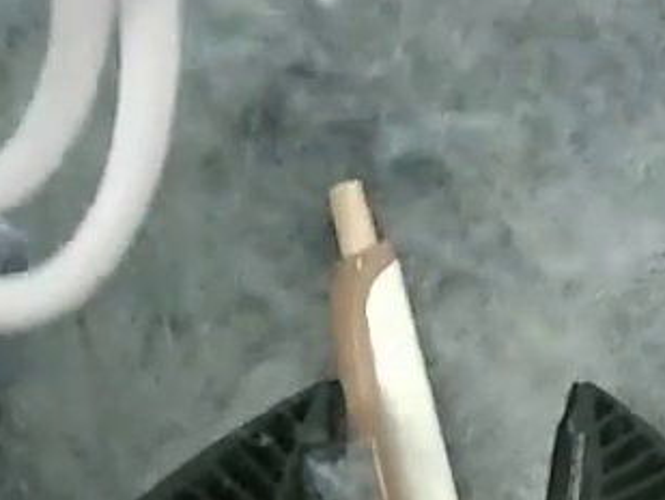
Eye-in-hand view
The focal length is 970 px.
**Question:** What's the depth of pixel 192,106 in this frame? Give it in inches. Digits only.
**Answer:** 6.4

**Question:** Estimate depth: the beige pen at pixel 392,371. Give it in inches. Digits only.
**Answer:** 6.0

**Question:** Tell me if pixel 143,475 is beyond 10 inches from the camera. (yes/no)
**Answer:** no

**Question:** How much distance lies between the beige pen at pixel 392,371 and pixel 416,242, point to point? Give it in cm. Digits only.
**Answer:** 2.3

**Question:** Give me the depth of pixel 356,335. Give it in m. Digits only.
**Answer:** 0.153

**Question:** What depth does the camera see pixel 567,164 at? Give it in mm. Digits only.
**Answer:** 166

